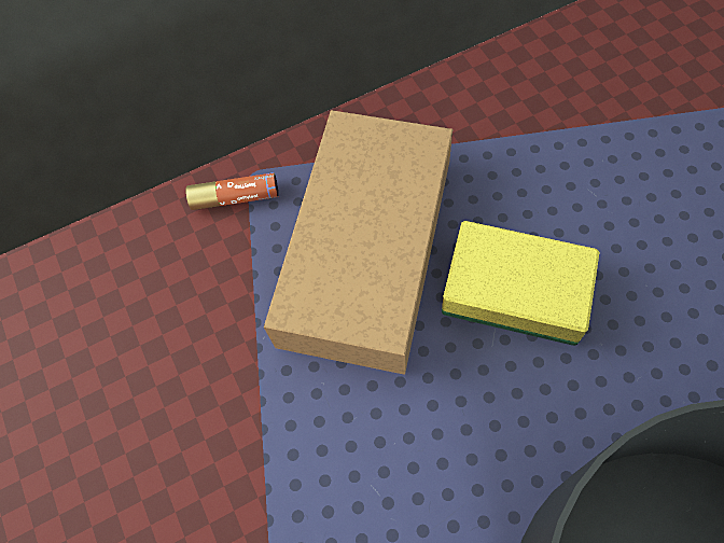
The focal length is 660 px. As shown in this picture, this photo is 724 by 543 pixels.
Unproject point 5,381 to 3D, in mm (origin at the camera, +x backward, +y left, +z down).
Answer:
(-452, 240, 74)

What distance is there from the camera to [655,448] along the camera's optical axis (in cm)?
38.8

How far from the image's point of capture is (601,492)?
0.394 meters

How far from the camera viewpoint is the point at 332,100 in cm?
95.9

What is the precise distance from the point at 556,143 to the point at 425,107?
0.107 meters

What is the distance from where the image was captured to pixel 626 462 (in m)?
0.400

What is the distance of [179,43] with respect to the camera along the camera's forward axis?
0.753 meters

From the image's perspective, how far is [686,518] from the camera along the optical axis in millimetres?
385

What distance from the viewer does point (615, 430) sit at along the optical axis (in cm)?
41.3

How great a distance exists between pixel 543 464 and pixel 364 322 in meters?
0.141

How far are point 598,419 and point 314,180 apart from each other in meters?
0.243

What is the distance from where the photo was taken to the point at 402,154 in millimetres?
458

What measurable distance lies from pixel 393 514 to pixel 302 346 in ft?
0.387

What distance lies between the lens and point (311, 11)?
803 mm

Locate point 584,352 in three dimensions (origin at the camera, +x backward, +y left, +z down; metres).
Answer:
(-0.435, -0.148, 0.054)

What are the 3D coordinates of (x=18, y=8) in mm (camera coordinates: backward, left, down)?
(-634, 324, -249)
